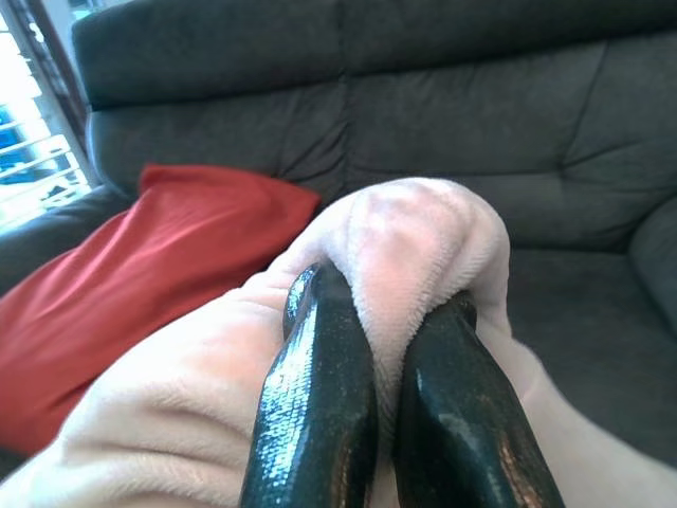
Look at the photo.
Question: how far away is the surface at (11, 367) from the camera in this shot
Answer: About 512mm from the camera.

Question: Depth estimate for the surface at (251, 175), please.
Answer: Roughly 854mm from the viewpoint.

Question: I'd like to know which is nearer the camera: the surface at (113, 222) or the surface at (237, 419).
Answer: The closer one is the surface at (237, 419).

Question: From the camera's viewpoint, is the surface at (28, 383) closer in than the surface at (172, 151)?
Answer: Yes

Question: please estimate depth for the surface at (493, 100)
Answer: Looks like 699mm.

Question: How much distance lies between the surface at (251, 175) and the surface at (28, 383), point to point?
Answer: Roughly 509mm in a straight line.

